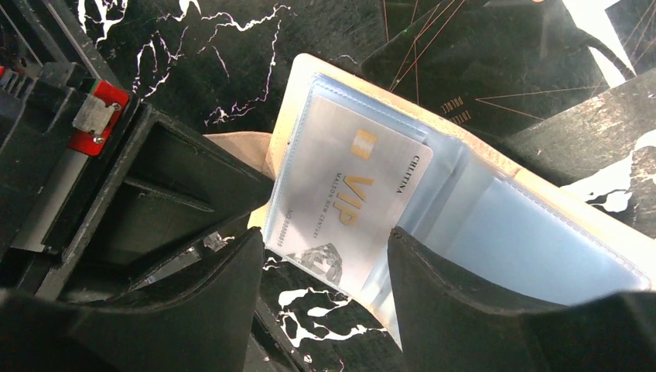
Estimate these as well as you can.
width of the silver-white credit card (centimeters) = 6.0
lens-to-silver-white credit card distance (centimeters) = 14.8
